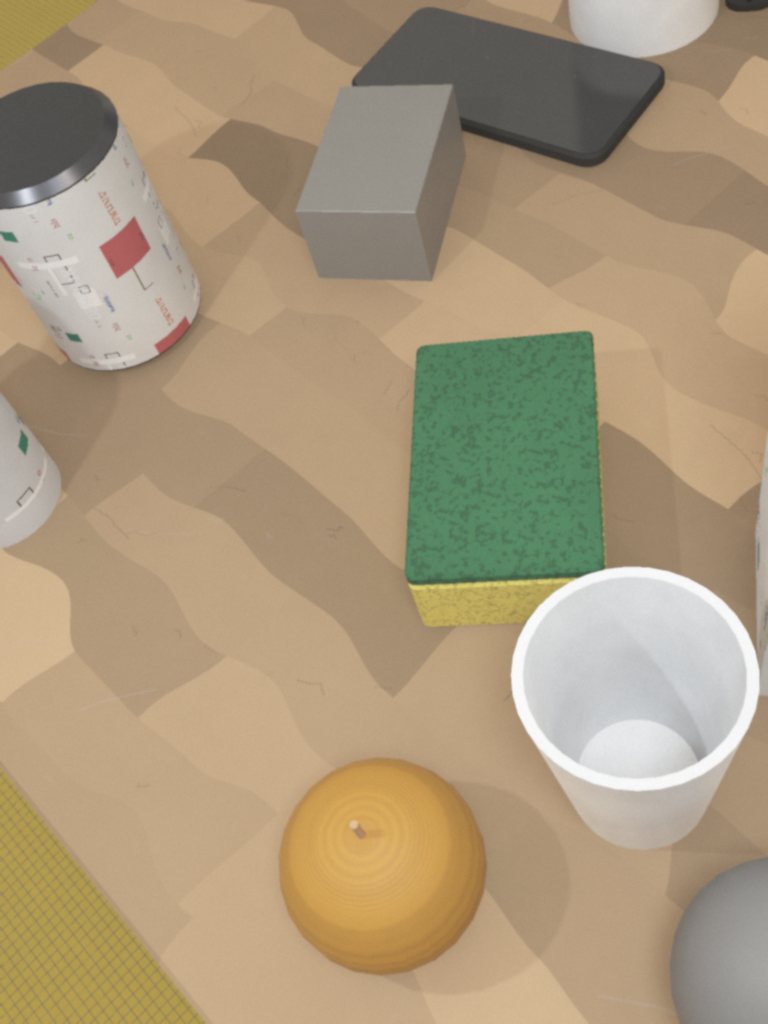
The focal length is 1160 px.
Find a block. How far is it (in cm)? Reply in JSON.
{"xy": [383, 183], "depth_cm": 51.1}
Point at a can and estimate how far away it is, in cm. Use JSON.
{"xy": [89, 230], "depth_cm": 47.2}
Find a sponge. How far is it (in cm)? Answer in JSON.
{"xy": [503, 476], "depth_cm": 42.1}
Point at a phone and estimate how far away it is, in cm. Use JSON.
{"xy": [521, 83], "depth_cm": 58.2}
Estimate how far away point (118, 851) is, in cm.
41.6
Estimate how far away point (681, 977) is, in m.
0.31
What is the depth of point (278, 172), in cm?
59.6
